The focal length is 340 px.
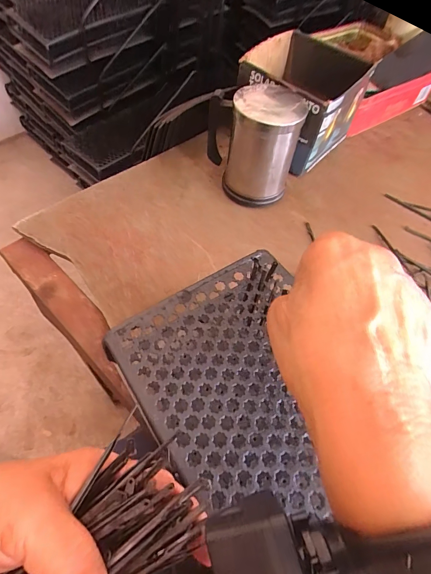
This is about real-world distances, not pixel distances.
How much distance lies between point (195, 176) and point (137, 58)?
70.5cm

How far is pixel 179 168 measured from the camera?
46.1 cm

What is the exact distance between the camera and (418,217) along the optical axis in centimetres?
44.5

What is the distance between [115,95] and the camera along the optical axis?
96.8 cm

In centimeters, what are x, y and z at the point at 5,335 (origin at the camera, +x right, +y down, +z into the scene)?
(-57.6, 13.4, 93.6)

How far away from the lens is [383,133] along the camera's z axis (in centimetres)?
54.9

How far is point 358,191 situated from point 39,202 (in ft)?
3.553

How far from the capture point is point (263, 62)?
0.476m

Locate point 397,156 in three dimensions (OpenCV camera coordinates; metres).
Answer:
(0.274, -0.196, 0.513)

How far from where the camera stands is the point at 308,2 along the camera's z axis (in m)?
0.896

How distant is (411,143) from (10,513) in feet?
2.113

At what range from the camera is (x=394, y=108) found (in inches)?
21.36

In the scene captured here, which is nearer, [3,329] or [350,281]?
[350,281]

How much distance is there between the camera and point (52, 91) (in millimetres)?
966

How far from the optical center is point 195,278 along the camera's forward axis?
0.550 meters

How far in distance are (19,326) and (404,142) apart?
0.998 metres

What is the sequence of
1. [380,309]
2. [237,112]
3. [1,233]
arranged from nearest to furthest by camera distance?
[380,309] → [237,112] → [1,233]

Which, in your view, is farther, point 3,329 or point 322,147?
point 3,329

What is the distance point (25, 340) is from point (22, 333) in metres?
0.022

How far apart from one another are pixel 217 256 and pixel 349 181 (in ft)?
0.696

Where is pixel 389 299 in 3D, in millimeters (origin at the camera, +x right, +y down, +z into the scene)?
(69, 5, 135)

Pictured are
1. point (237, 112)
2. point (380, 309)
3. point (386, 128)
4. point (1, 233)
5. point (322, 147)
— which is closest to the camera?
point (380, 309)

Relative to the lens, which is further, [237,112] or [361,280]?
[237,112]
